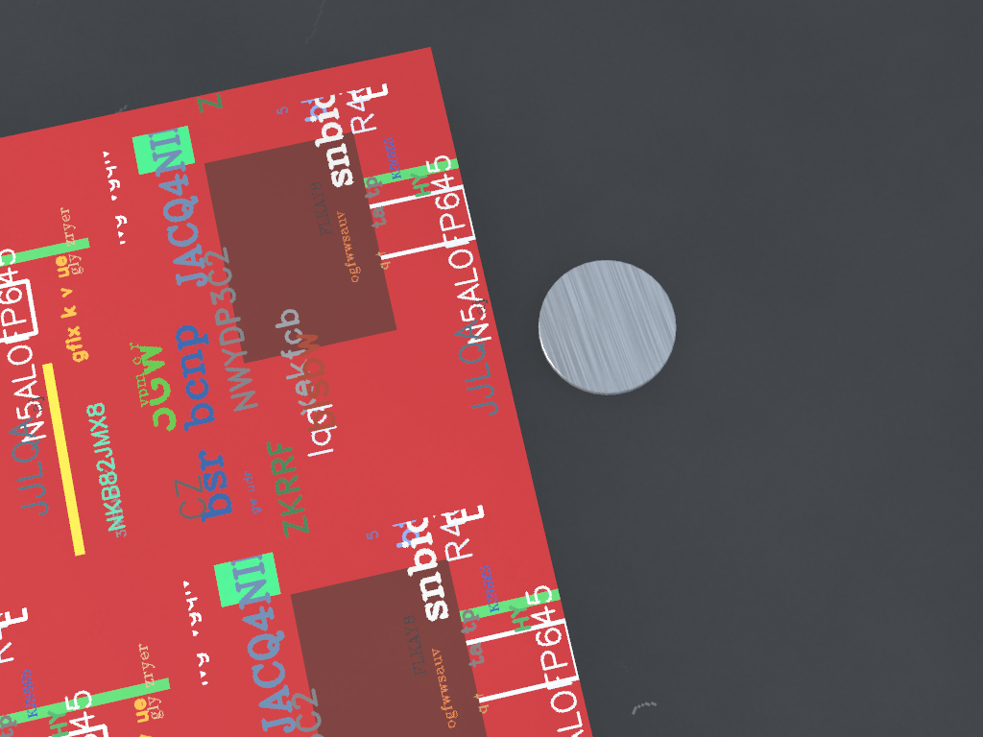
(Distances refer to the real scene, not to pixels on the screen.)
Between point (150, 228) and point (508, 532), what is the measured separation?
84mm

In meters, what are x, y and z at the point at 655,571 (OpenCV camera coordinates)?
(0.030, 0.037, 0.308)

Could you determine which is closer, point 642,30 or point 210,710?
point 210,710

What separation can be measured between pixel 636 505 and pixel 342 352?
61 mm

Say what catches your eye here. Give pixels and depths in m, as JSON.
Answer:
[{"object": "coin", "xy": [607, 327], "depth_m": 0.316}]

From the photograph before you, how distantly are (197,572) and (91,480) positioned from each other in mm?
25

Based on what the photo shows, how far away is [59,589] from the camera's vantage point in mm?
290

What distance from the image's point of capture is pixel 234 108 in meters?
0.31

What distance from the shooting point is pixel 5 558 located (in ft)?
0.95

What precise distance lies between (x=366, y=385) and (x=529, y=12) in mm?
86

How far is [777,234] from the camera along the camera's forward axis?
32.3 cm

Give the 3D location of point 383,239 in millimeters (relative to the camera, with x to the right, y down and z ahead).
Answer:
(-19, -23, 304)

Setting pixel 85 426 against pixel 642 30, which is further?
pixel 642 30

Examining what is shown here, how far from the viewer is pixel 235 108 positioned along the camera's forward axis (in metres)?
0.31

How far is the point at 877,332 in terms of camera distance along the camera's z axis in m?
0.32

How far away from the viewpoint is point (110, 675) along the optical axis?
0.29 m

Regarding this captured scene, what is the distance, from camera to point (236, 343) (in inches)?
11.78
